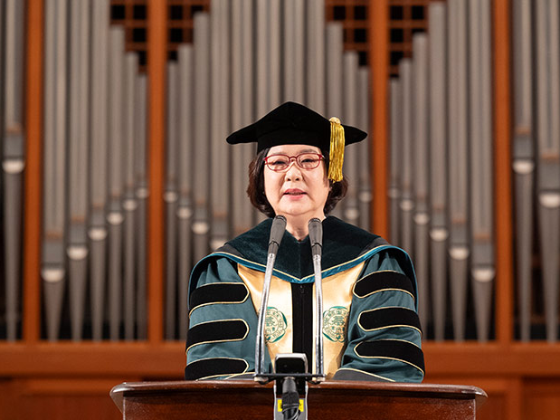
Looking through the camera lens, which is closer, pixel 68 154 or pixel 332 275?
pixel 332 275

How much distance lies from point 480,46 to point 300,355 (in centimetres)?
702

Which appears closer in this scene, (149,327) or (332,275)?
(332,275)

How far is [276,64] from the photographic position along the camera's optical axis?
1158 centimetres

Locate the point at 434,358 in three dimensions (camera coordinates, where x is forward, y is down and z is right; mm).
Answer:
(10947, 780, 811)

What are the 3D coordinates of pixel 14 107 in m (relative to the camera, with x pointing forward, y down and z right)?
(11.46, -0.56, -1.45)

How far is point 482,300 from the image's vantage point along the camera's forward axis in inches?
438

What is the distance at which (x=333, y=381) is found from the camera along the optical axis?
482 cm

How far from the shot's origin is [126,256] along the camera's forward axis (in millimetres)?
11354

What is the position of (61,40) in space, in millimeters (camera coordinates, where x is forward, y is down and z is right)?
(11556, -937, -1204)

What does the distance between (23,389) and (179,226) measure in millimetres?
1225

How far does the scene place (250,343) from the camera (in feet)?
21.3

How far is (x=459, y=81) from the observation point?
11444mm

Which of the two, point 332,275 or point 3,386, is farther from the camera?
point 3,386

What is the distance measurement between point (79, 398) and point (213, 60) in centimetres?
203

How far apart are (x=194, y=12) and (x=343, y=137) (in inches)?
250

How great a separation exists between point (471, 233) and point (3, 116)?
2659 mm

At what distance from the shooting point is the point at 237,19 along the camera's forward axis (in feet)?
38.2

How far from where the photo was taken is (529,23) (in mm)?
11459

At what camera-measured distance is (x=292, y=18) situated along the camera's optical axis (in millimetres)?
11645

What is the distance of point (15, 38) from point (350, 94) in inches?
73.6
